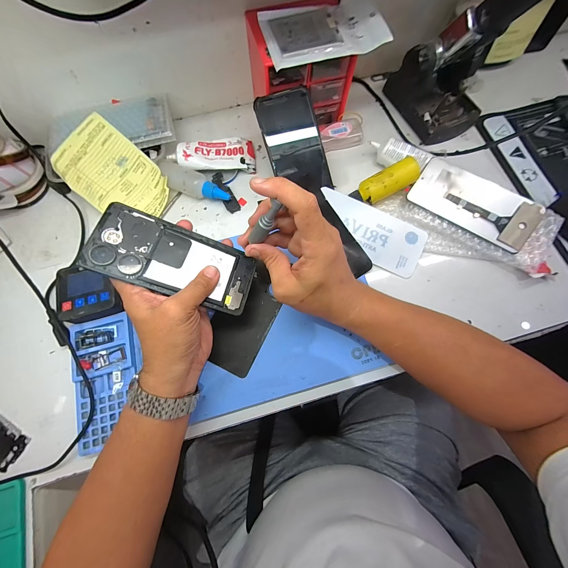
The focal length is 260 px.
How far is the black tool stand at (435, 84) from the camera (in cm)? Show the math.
Edge pixels: (434, 41), (434, 144)
Real span across the view ≈ 15.7 cm
Span in pixels = 144 − 41 = 103 px
Distance = focal length × real span / span in pixels = 260 × 15.7 / 103 = 39.6 cm
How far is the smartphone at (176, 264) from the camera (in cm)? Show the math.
Edge pixels: (91, 233), (249, 292)
Real span across the view ≈ 17.9 cm
Span in pixels = √((249 − 91)² + (292 − 233)²) = 169 px
Distance = focal length × real span / span in pixels = 260 × 17.9 / 169 = 27.5 cm
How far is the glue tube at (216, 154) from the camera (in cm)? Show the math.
Edge pixels: (166, 155), (255, 158)
Real span across the view ≈ 13.7 cm
Span in pixels = √((255 − 166)² + (158 − 155)²) = 89 px
Distance = focal length × real span / span in pixels = 260 × 13.7 / 89 = 40.0 cm
